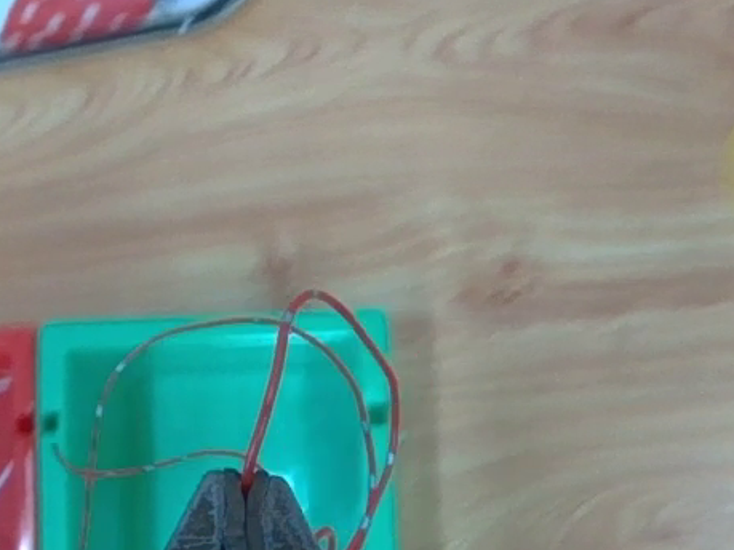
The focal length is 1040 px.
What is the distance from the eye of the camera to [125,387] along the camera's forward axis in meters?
0.405

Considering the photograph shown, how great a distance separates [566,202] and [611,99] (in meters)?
0.045

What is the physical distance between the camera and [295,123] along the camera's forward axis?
0.442 metres

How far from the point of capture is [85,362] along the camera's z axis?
34.9cm

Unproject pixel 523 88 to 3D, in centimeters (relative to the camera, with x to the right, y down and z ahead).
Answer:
(6.1, -7.4, 43.8)

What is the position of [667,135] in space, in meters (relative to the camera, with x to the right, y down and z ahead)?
(0.116, -0.053, 0.429)

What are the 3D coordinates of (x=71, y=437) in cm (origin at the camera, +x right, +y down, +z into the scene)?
(-10.1, 5.5, 34.3)

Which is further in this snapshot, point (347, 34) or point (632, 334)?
point (347, 34)

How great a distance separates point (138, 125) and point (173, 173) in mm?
27

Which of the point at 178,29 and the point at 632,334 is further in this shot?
the point at 178,29

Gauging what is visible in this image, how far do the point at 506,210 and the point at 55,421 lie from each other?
0.196 m

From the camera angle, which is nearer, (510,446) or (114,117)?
(510,446)

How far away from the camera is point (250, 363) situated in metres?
0.404

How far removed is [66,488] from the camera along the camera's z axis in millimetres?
338

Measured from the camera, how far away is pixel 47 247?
0.439 metres

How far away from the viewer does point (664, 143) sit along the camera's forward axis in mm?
428

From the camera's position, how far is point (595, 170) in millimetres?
428

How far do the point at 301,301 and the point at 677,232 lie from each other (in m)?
0.149

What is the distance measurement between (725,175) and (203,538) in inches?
13.97

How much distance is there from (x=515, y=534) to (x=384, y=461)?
0.093m

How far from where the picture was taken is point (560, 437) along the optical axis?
0.407 m
